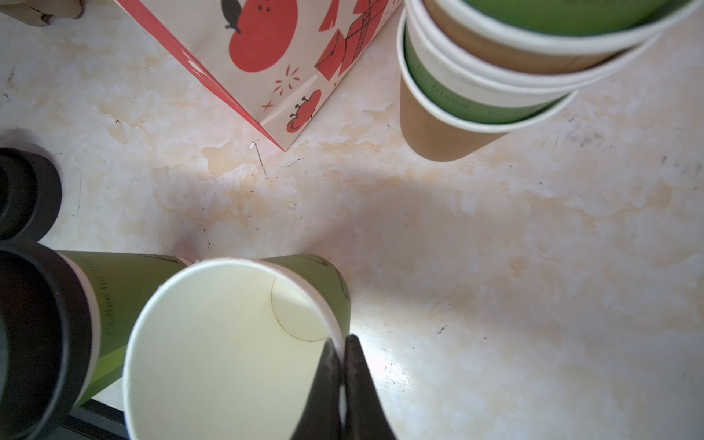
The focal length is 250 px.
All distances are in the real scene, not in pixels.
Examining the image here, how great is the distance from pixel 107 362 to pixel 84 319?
0.03m

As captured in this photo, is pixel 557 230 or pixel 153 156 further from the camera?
pixel 153 156

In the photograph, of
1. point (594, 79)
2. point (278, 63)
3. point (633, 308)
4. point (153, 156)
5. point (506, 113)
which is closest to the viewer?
point (594, 79)

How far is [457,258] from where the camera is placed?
193 millimetres

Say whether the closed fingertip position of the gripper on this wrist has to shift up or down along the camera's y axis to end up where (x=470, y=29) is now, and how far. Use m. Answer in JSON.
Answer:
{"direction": "up", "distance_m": 0.099}

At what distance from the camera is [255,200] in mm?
217

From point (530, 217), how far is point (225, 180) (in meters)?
0.25

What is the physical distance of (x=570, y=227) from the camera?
0.19m

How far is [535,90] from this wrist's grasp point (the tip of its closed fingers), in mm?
110

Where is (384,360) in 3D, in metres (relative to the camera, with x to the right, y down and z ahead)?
(0.033, 0.110, 0.191)

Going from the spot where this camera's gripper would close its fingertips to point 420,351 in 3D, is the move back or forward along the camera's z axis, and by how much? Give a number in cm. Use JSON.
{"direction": "forward", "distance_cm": 9.4}

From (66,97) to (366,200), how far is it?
32.4 cm

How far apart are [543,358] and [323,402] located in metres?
0.20

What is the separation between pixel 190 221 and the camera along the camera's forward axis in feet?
0.73

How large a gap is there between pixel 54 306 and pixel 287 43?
0.510 feet

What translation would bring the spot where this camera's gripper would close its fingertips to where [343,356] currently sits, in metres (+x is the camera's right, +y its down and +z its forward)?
(0.001, -0.004, -0.012)

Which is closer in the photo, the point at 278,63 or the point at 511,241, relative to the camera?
the point at 278,63

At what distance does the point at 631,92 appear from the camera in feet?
0.63

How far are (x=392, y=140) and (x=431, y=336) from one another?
0.489 feet

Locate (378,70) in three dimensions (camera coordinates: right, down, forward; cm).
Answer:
(3.2, -11.4, 21.7)

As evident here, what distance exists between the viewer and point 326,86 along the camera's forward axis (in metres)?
0.19

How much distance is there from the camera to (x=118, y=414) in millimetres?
211

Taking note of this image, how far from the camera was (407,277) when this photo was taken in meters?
0.20

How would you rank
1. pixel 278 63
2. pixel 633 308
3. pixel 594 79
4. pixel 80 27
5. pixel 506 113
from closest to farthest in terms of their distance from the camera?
pixel 594 79 < pixel 506 113 < pixel 278 63 < pixel 633 308 < pixel 80 27

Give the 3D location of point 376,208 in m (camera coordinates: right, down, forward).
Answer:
(0.028, 0.000, 0.204)

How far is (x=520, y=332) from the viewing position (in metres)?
0.18

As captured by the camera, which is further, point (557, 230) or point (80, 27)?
point (80, 27)
